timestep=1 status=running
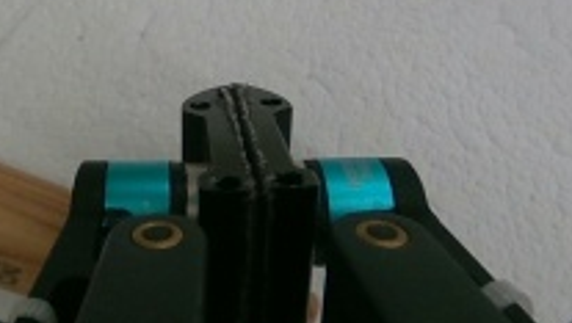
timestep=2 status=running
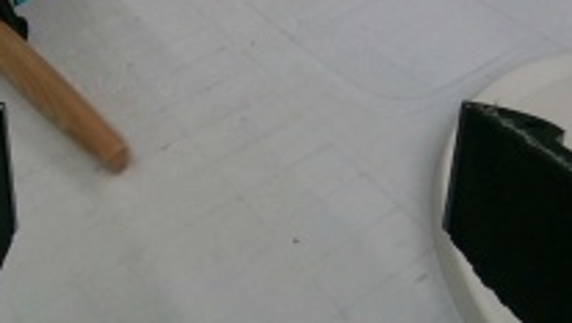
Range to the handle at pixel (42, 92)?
approx. 9.6 inches

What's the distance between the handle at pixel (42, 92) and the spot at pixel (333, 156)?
approx. 4.9 inches

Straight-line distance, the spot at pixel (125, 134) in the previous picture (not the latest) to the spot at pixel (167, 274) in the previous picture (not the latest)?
approx. 2.4 inches

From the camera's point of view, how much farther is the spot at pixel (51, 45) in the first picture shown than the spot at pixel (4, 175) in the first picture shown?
approx. 0.8 inches

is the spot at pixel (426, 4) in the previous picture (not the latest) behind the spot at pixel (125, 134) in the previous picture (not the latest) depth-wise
yes

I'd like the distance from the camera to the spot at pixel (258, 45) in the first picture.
approx. 5.1 inches

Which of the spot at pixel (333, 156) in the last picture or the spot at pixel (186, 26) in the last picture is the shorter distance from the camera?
the spot at pixel (333, 156) in the last picture

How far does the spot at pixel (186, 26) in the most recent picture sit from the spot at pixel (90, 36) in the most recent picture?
approx. 2.0 inches

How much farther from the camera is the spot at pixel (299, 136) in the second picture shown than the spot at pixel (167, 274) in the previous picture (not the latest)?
7.8 inches

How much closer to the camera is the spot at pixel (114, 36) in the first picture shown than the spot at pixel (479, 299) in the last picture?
3.4 inches

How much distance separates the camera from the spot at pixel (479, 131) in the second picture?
approx. 3.9 inches

